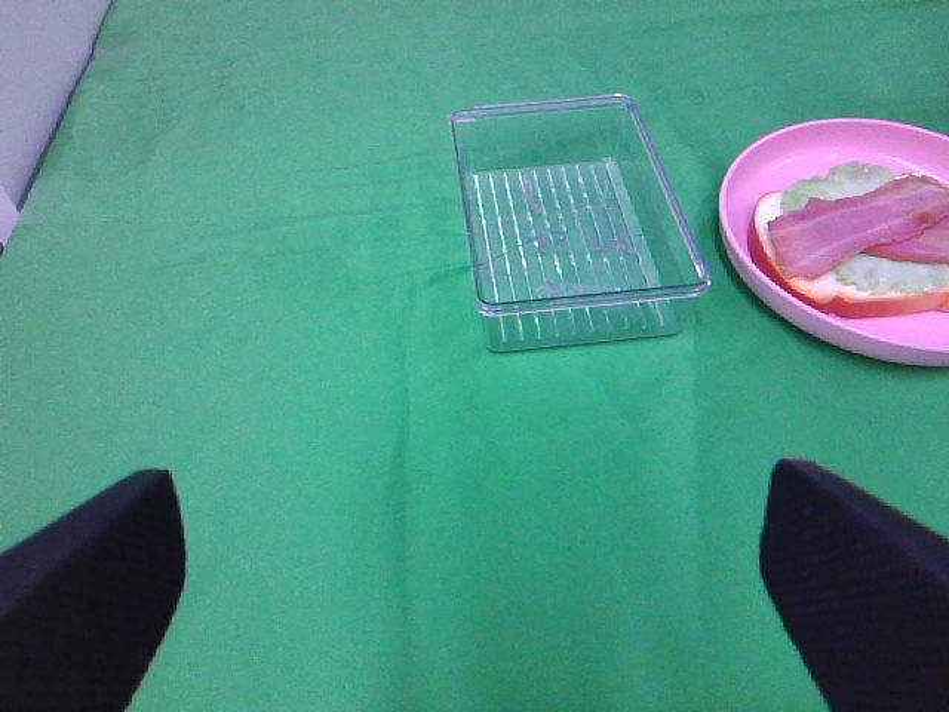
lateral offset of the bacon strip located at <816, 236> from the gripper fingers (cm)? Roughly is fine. 22 right
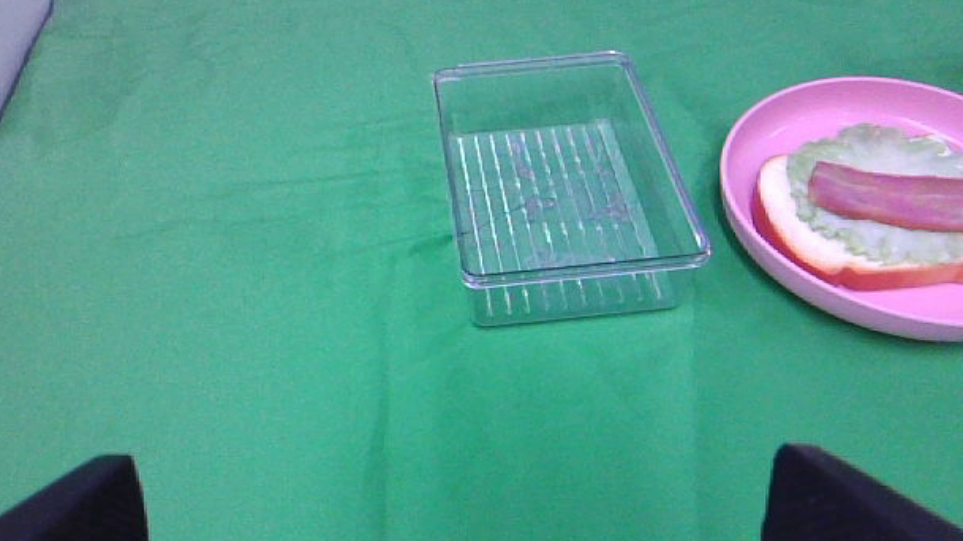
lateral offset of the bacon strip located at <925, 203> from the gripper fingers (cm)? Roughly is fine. 28 right
